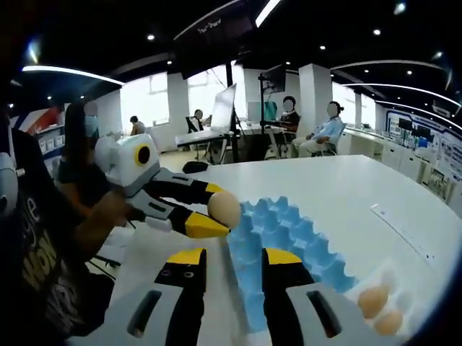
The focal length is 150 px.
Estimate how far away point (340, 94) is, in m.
4.122
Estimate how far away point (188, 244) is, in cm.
24.7
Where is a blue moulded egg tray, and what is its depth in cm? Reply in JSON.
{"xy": [270, 223], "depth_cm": 25.2}
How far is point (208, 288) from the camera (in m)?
0.165
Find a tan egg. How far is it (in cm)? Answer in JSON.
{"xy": [224, 207], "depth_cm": 16.4}
